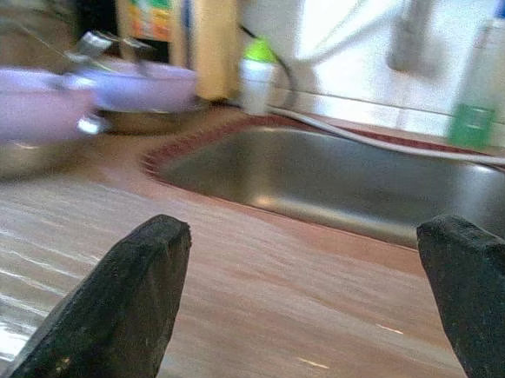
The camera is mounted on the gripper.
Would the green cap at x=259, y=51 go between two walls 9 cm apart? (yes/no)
Yes.

